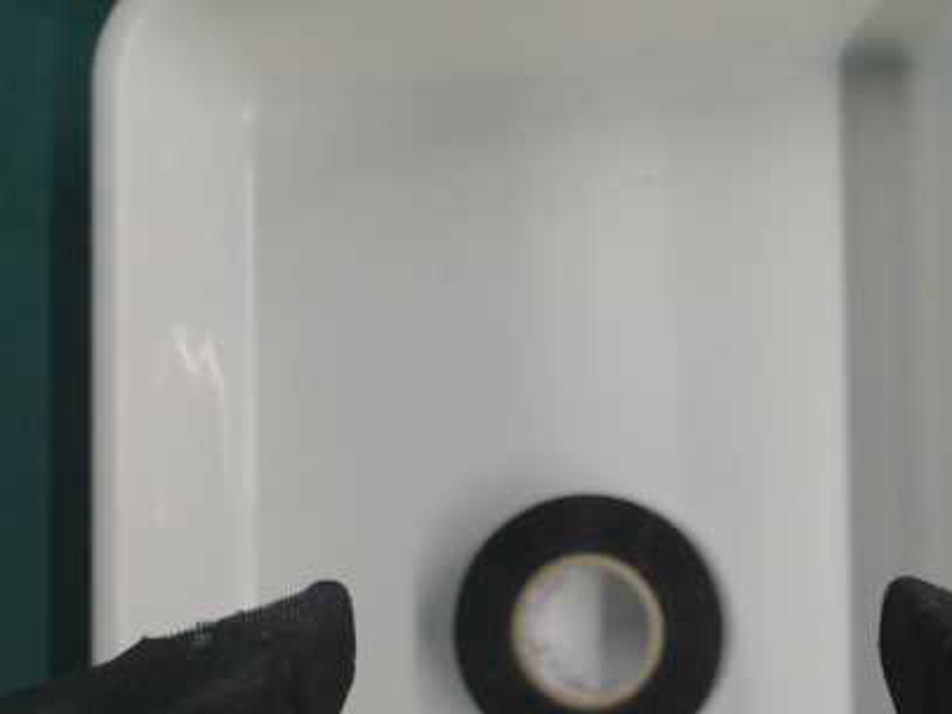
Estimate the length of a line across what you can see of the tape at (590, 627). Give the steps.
Real size ≈ 6.5 cm
Edges: (455, 631), (722, 631)
Size in the image = 722 - 455 = 267 px
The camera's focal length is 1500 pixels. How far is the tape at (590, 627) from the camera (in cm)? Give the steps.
Distance = focal length * real size / size in the image = 1500 * 6.5 / 267 = 36.5 cm
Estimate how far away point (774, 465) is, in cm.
36.9
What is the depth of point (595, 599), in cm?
37.4
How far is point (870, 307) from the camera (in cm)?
36.6
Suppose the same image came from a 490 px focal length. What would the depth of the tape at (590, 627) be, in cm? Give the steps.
Distance = focal length * real size / size in the image = 490 * 6.5 / 267 = 11.9 cm
